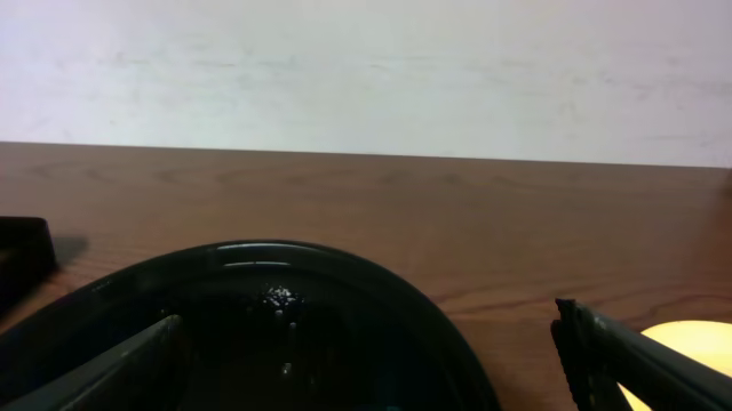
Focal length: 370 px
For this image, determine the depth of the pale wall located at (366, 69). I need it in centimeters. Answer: 55.7 centimeters
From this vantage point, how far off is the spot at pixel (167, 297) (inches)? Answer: 12.8 inches
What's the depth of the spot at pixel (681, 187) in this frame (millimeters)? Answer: 549 millimeters
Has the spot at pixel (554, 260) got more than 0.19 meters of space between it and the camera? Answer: yes
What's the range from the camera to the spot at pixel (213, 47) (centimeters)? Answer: 54.8 centimeters
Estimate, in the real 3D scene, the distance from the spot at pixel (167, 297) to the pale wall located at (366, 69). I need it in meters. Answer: 0.409 meters
